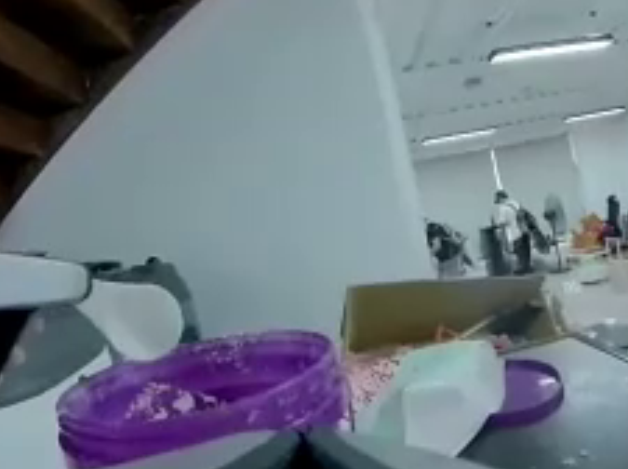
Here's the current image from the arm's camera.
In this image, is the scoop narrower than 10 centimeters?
yes
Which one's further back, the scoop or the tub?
the tub
